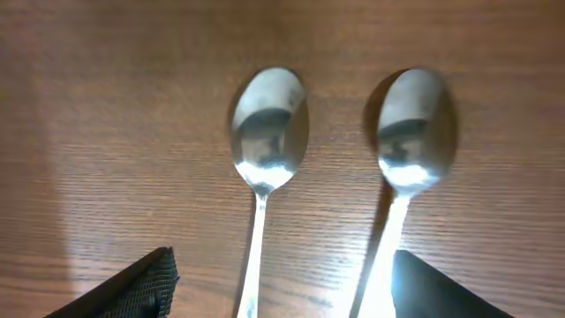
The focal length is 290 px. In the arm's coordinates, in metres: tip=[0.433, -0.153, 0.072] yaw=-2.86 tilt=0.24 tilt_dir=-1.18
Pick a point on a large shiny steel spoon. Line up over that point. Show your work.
Large shiny steel spoon: at (417, 133)
Spot straight below the gripper: (284, 191)
Offset right in the image ≈ 0.069 m
Offset up in the image ≈ 0.036 m
Image right, in the arm's axes = (cos(yaw), sin(yaw)) = (cos(-2.86), sin(-2.86)) = (-0.961, -0.278)
Image up, in the arm's axes = (-sin(yaw), cos(yaw)) = (0.278, -0.961)
Move = offset right × image right + offset up × image up = 0.069 × (-0.961, -0.278) + 0.036 × (0.278, -0.961) = (-0.056, -0.054) m
Target = tip + move = (0.433, -0.153) + (-0.056, -0.054) = (0.377, -0.207) m
Length of the move = √((-0.056)² + (-0.054)²) = 0.078 m
Lined up to begin with (within 0.02 m)? 0.078 ≥ 0.02, so no
